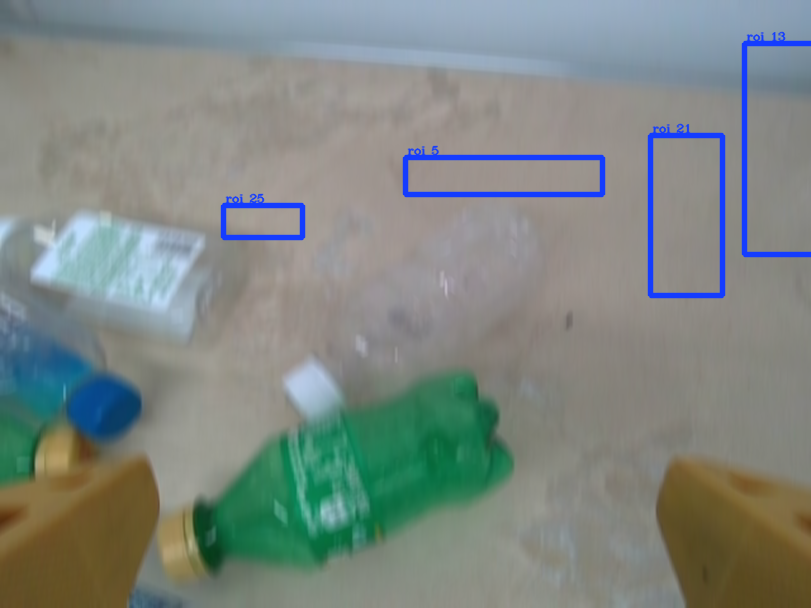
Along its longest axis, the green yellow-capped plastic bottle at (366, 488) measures 14.0 centimeters.
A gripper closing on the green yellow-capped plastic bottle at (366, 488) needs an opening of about 5.7 centimeters.
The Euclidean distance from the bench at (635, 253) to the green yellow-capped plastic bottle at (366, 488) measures 24.4 centimeters.
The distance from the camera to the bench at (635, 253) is 33.9 centimeters.
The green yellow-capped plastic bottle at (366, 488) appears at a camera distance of 20.9 centimeters.
